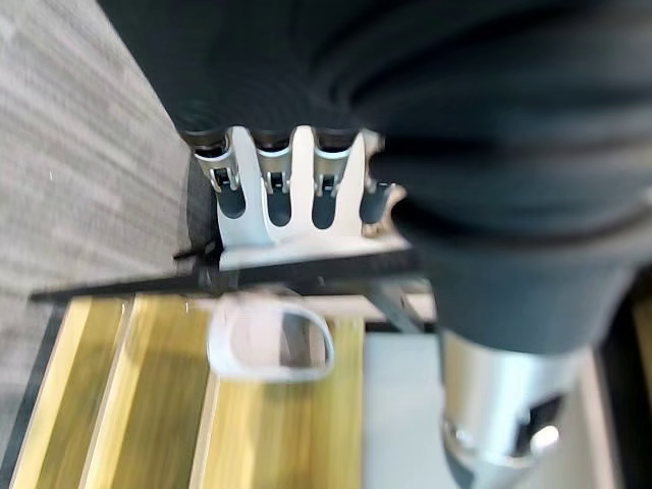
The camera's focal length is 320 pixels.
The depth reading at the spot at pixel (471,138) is 5 centimetres.
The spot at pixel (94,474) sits 38 centimetres from the camera.
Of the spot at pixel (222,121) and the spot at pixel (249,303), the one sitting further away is the spot at pixel (249,303).
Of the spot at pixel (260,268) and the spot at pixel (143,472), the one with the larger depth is the spot at pixel (143,472).
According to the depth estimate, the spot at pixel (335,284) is 29 centimetres from the camera.
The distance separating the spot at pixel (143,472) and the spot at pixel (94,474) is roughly 6 centimetres.
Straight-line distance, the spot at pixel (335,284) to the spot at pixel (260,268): 9 centimetres.
